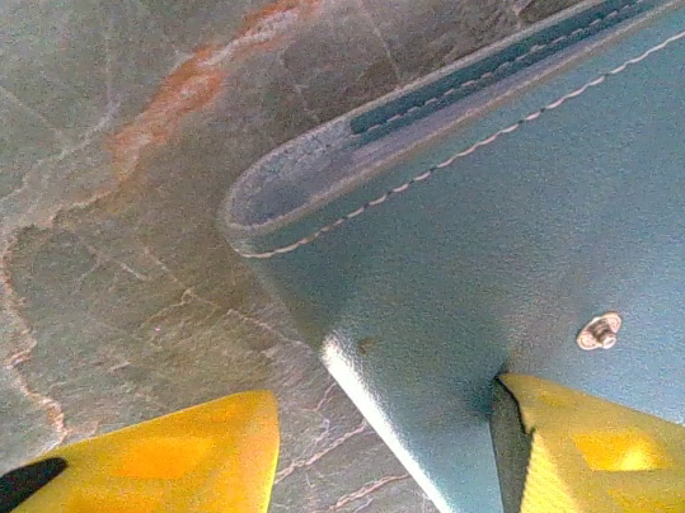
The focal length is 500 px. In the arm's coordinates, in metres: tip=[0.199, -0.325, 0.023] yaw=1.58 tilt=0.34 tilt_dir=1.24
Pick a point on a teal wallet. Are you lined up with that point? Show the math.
Teal wallet: pixel (540, 188)
Where the gripper would land: (383, 399)
Offset right in the image ≈ 0.020 m
Offset up in the image ≈ 0.046 m
Image right, in the arm's axes = (cos(yaw), sin(yaw)) = (cos(1.58), sin(1.58)) = (-0.009, 1.000)
Image up, in the arm's axes = (-sin(yaw), cos(yaw)) = (-1.000, -0.009)
Move = offset right × image right + offset up × image up = 0.020 × (-0.009, 1.000) + 0.046 × (-1.000, -0.009) = (-0.046, 0.020) m
Target = tip + move = (0.199, -0.325) + (-0.046, 0.020) = (0.153, -0.305) m
Length of the move = √((-0.046)² + 0.020²) = 0.050 m
Lined up (within 0.02 m)? 0.050 ≥ 0.02, so no
